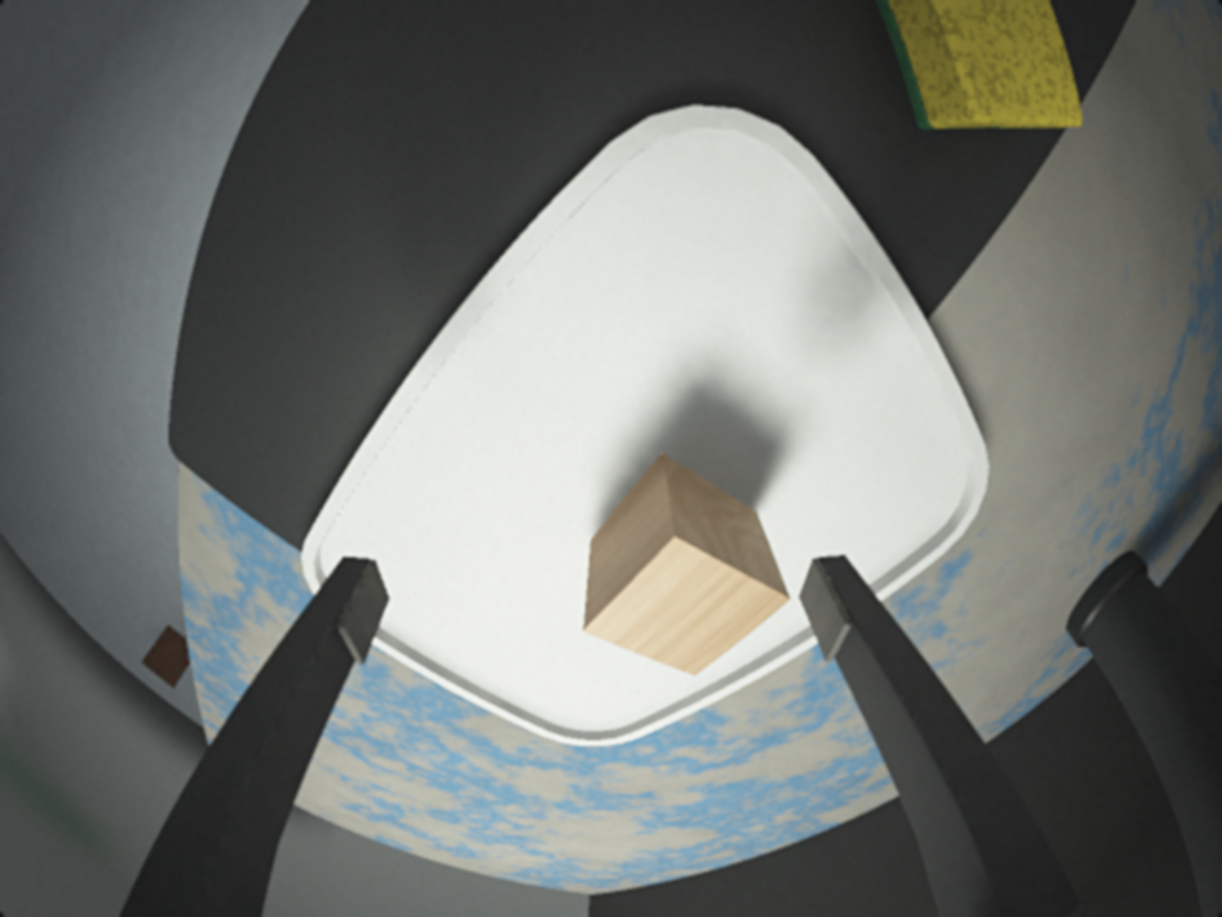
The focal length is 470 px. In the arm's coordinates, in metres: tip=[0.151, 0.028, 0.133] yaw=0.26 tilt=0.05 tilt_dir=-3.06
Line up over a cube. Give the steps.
Cube: pixel (680, 572)
Where the gripper would land: (602, 451)
Offset right in the picture ≈ 0.024 m
Offset up in the picture ≈ -0.012 m
Picture right, in the arm's axes = (cos(yaw), sin(yaw)) = (cos(0.26), sin(0.26)) = (0.966, 0.257)
Picture up, in the arm's axes = (-sin(yaw), cos(yaw)) = (-0.257, 0.966)
Move = offset right * picture right + offset up * picture up = 0.024 * (0.966, 0.257) + (-0.012) * (-0.257, 0.966) = (0.026, -0.005) m
Goal = tip + move = (0.151, 0.028) + (0.026, -0.005) = (0.177, 0.023) m
Length of the move = sqrt(0.026^2 + (-0.005)^2) = 0.026 m
Already lined up (within 0.02 m)? 0.026 >= 0.02, so no
